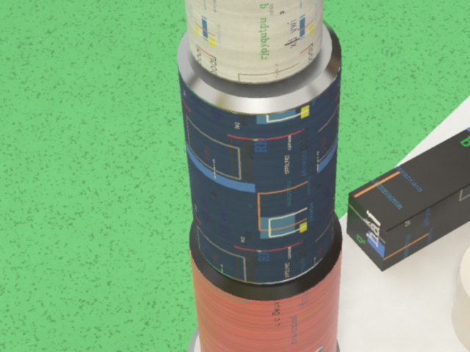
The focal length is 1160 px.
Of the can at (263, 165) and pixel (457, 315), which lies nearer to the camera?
Going with the can at (263, 165).
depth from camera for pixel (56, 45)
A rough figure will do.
Pixel (56, 45) sits about 191 cm away.
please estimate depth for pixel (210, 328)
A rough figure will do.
It's 58 cm away.
